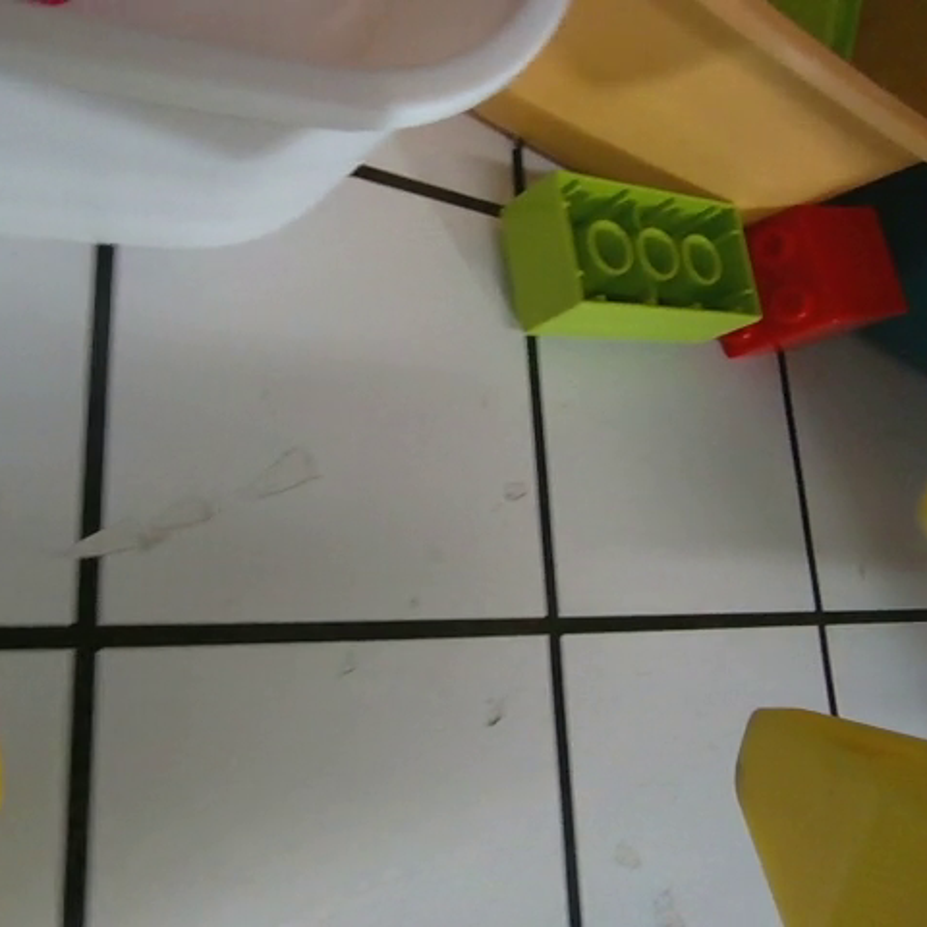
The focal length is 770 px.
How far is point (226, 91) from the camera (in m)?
0.078
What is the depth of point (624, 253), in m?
0.175
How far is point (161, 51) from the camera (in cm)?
7.5
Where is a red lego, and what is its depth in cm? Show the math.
Location: (823, 265)
Edge pixels: (781, 213), (818, 337)
Apparent size = √((818 - 781)² + (337 - 213)²) = 129 px
Actual size ≈ 3.4 cm
Distance from the camera = focal length · actual size / apparent size = 770 · 3.4 / 129 = 20.3 cm
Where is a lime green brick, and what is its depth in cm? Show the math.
Location: (613, 259)
Edge pixels: (627, 339), (635, 186)
Apparent size = √((635 - 627)² + (339 - 186)²) = 153 px
Actual size ≈ 3.6 cm
Distance from the camera = focal length · actual size / apparent size = 770 · 3.6 / 153 = 18.1 cm
